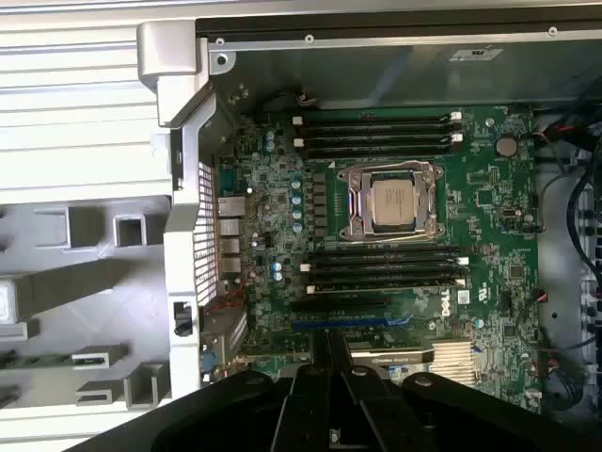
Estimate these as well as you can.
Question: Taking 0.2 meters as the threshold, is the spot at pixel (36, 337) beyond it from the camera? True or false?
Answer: true

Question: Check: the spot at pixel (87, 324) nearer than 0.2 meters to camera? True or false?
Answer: false

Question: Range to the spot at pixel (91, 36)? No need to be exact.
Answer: 0.38 meters

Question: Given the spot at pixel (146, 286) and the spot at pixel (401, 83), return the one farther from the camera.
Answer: the spot at pixel (146, 286)

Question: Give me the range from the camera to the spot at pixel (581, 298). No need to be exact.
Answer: 0.35 meters

